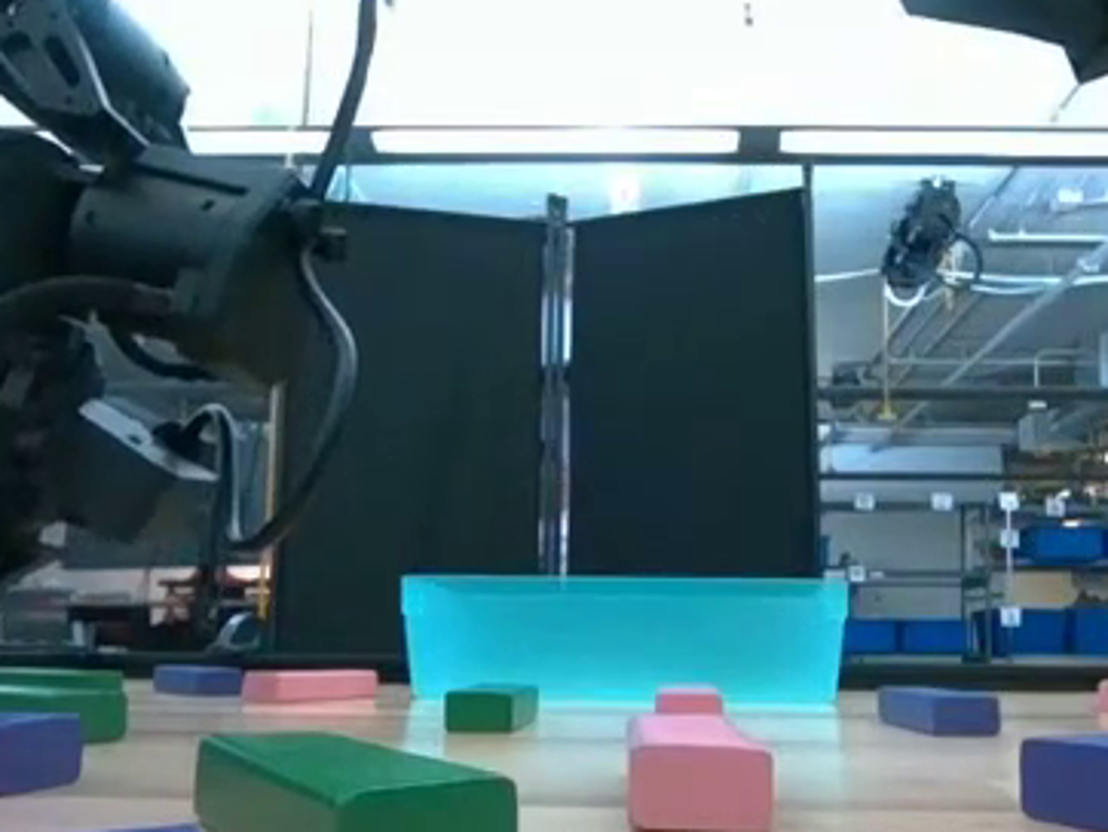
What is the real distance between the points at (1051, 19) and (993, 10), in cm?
2.4
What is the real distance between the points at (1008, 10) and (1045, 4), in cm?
1.4
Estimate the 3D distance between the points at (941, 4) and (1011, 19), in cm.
2.9
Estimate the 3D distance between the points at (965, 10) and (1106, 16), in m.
0.08
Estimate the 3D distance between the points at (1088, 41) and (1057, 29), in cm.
1.6
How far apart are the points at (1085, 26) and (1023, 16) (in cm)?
2.5
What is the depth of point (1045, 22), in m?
0.38
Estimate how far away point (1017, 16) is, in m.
0.37
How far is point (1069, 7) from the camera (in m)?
0.37
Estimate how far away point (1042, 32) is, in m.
0.38
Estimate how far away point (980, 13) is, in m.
0.37
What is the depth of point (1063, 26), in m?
0.38
